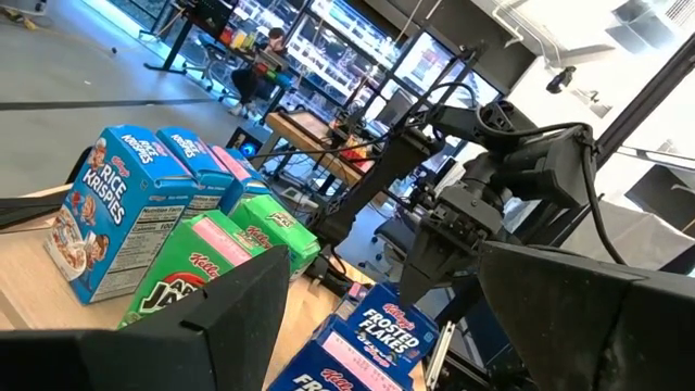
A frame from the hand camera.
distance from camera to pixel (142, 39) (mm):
4149
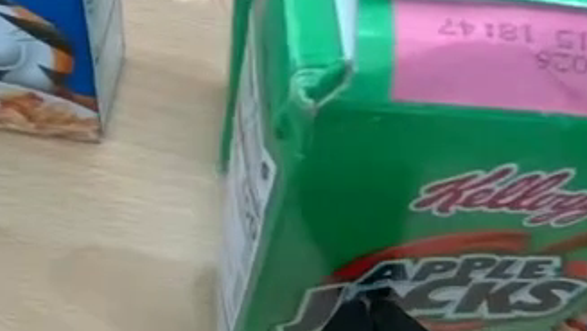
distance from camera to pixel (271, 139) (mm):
74
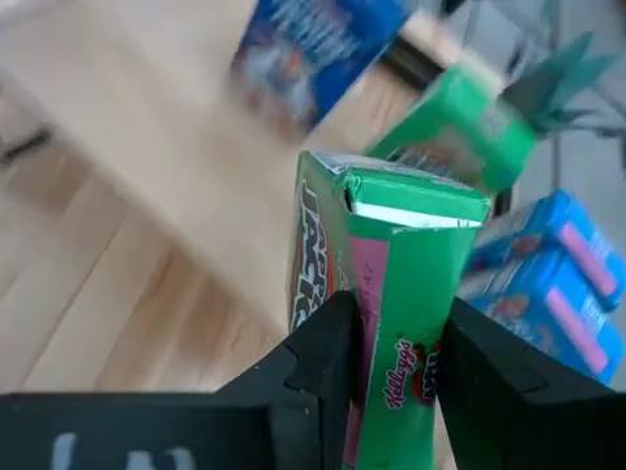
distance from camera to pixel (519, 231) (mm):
269
